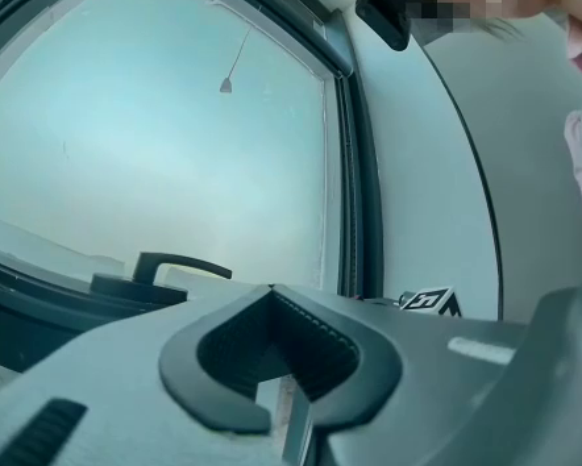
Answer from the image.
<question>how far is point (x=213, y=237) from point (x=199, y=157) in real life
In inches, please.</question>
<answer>5.5</answer>
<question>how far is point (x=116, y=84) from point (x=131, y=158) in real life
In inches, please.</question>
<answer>5.3</answer>
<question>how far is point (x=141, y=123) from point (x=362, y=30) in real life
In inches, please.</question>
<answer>38.4</answer>
